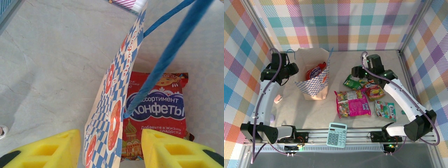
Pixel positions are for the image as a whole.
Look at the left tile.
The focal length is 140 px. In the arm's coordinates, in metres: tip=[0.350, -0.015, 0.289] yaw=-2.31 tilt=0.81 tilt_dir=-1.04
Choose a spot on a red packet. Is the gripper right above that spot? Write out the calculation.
Red packet: at (159, 112)
Going straight down, the gripper lands at: (77, 131)
Offset right in the picture: about 0.147 m
Offset up in the picture: about 0.036 m
Picture right, in the arm's axes = (cos(yaw), sin(yaw)) = (cos(-2.31), sin(-2.31)) = (-0.674, -0.739)
Picture up, in the arm's axes = (-sin(yaw), cos(yaw)) = (0.739, -0.674)
Move = offset right * picture right + offset up * picture up = 0.147 * (-0.674, -0.739) + 0.036 * (0.739, -0.674) = (-0.072, -0.133) m
Target = tip + move = (0.350, -0.015) + (-0.072, -0.133) = (0.278, -0.148) m
Distance to move = sqrt((-0.072)^2 + (-0.133)^2) = 0.151 m
Lined up (within 0.02 m)? 0.151 >= 0.02, so no
